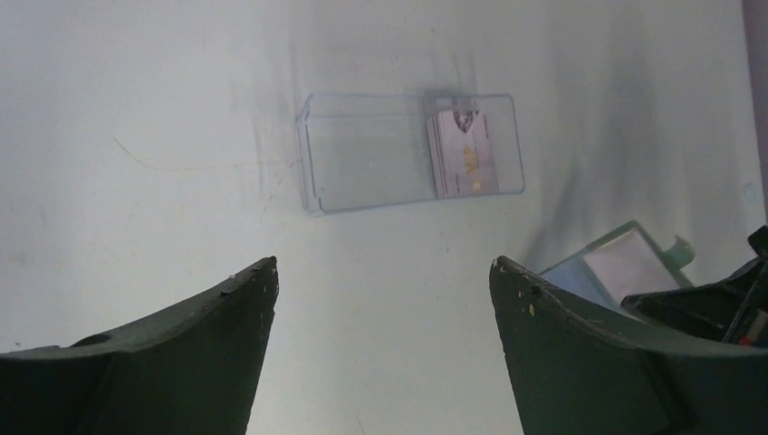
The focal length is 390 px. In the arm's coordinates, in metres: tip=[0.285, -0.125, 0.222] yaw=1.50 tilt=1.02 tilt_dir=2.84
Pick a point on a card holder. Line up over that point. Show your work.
Card holder: pixel (396, 149)
Going straight down, the gripper lands at: (300, 264)
Offset right in the picture ≈ 0.091 m
Offset up in the picture ≈ 0.115 m
Picture right, in the arm's axes = (cos(yaw), sin(yaw)) = (cos(1.50), sin(1.50)) = (0.071, 0.997)
Picture up, in the arm's axes = (-sin(yaw), cos(yaw)) = (-0.997, 0.071)
Move = offset right × picture right + offset up × picture up = 0.091 × (0.071, 0.997) + 0.115 × (-0.997, 0.071) = (-0.108, 0.099) m
New position = tip + move = (0.285, -0.125) + (-0.108, 0.099) = (0.177, -0.026) m
Distance to move = √((-0.108)² + 0.099²) = 0.147 m
Lined up before moving (within 0.02 m)? 0.147 ≥ 0.02, so no
